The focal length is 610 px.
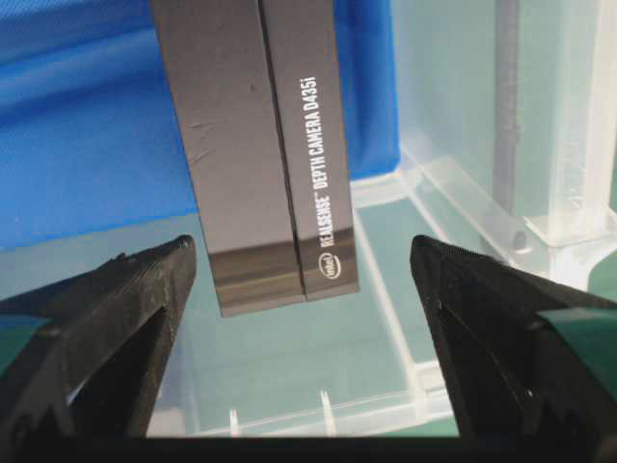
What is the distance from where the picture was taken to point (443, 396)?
205mm

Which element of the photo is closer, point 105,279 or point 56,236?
point 105,279

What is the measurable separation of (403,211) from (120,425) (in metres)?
0.200

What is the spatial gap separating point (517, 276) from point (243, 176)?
0.348 feet

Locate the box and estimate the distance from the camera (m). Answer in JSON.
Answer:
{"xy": [261, 145], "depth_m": 0.199}

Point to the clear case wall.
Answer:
(549, 145)

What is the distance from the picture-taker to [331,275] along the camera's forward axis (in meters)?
0.227

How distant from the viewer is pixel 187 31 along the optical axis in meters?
0.180

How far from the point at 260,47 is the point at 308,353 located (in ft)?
0.359

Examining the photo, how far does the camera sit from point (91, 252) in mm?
301

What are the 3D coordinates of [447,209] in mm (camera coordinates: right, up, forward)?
(66, 8, 270)

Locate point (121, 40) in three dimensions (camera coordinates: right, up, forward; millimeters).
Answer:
(-77, 82, 269)

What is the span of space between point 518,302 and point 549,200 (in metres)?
0.086

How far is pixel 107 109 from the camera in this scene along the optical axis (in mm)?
280

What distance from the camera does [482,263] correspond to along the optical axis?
0.131m

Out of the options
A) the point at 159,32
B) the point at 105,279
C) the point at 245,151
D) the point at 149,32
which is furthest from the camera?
the point at 149,32

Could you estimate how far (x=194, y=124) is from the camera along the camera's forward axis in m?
0.193

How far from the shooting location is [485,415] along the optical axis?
124mm

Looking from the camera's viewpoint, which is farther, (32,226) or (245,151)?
(32,226)
